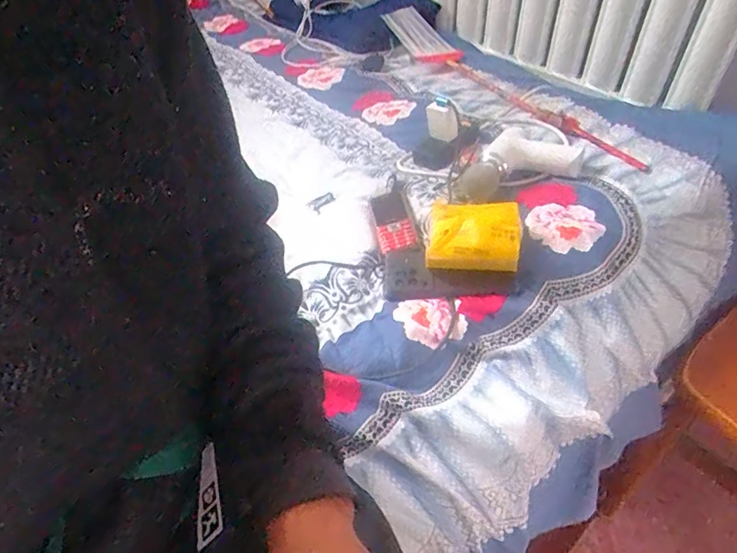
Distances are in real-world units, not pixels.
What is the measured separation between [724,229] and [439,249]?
0.397m

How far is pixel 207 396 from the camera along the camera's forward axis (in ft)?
1.103

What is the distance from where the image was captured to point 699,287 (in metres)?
0.648

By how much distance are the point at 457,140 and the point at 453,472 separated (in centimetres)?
49.9

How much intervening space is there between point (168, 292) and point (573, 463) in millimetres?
465

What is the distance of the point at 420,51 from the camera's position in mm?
1036

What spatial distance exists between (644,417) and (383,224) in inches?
16.77

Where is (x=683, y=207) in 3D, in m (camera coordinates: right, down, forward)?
(0.423, -0.093, 0.681)

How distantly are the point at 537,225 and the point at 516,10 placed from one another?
65.5 centimetres

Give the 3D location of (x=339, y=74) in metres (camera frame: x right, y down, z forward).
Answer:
(-0.059, -0.408, 1.023)

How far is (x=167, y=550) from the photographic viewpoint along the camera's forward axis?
1.037 feet

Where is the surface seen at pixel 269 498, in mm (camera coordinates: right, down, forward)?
(-65, 146, 333)

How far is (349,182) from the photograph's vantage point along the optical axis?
808mm

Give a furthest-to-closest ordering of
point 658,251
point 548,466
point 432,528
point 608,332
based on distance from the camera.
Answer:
point 658,251 → point 608,332 → point 548,466 → point 432,528

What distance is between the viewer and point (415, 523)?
1.595 feet

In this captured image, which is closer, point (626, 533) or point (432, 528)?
point (432, 528)

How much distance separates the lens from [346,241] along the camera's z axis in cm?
71.2

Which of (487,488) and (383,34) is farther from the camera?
(383,34)

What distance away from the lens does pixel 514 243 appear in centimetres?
60.4

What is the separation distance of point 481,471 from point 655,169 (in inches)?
19.90

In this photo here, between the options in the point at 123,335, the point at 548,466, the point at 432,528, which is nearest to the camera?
the point at 123,335

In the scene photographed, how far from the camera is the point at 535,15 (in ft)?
3.347

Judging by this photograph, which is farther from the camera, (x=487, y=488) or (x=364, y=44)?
(x=364, y=44)
